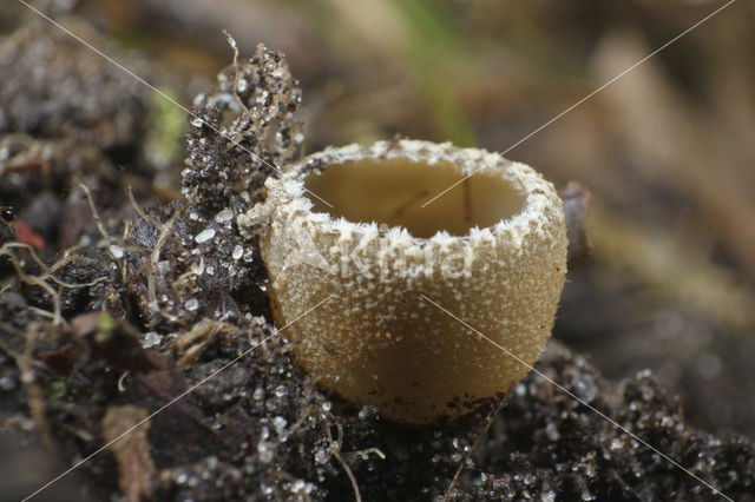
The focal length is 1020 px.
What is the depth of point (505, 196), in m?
0.044
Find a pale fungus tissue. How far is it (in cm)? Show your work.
Pixel: (408, 261)
Edge pixels: (241, 228), (557, 305)
Size in pixels = √((557 - 241)² + (305 - 228)²) = 325 px
Physical size ≈ 1.2 cm
Depth = focal length × physical size / size in pixels = 1020 × 1.2 / 325 = 3.8 cm
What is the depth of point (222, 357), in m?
0.040
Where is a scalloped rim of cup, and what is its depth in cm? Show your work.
Pixel: (419, 153)
Edge pixels: (268, 182), (553, 191)
Size in pixels = √((553 - 268)² + (191 - 182)²) = 285 px
Physical size ≈ 1.2 cm
Depth = focal length × physical size / size in pixels = 1020 × 1.2 / 285 = 4.3 cm
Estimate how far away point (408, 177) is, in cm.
4.6
